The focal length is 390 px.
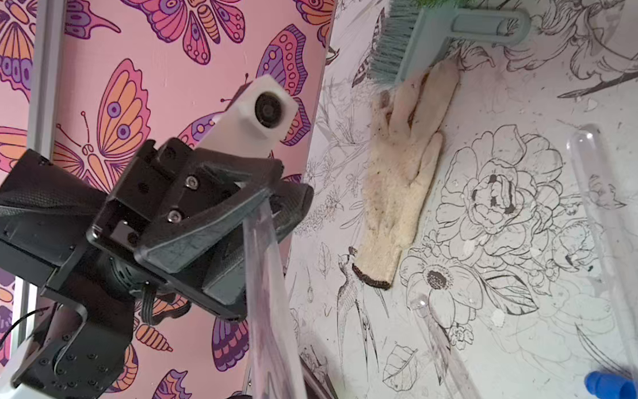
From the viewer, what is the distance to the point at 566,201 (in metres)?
0.27

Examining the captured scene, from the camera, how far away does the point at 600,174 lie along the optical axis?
24.5 centimetres

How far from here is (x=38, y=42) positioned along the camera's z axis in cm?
52.2

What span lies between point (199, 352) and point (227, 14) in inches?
21.84

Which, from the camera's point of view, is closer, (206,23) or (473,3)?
(473,3)

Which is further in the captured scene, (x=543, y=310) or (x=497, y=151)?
(x=497, y=151)

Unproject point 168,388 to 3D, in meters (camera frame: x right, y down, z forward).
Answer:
(-0.286, 0.333, 0.681)

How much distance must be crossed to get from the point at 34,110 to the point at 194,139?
0.23 meters

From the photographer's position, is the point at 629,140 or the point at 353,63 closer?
the point at 629,140

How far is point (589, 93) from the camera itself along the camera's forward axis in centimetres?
26.8

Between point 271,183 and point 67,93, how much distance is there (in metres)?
0.55

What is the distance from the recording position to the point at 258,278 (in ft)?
0.42

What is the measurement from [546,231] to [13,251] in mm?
350

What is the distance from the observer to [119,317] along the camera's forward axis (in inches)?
10.30

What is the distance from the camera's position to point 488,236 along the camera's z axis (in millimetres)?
313

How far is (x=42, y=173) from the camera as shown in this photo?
0.762 feet

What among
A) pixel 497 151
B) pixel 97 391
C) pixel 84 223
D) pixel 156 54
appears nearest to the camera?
pixel 84 223

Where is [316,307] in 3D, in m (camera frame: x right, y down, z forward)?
(-0.006, 0.144, 0.537)

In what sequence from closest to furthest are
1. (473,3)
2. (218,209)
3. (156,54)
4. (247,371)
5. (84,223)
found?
(218,209)
(84,223)
(473,3)
(156,54)
(247,371)

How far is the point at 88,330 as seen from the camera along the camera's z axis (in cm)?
24.5

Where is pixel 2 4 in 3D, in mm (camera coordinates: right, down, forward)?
(-433, -245, 521)

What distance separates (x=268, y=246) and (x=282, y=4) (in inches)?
24.64

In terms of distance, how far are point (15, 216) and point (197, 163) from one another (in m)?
0.12
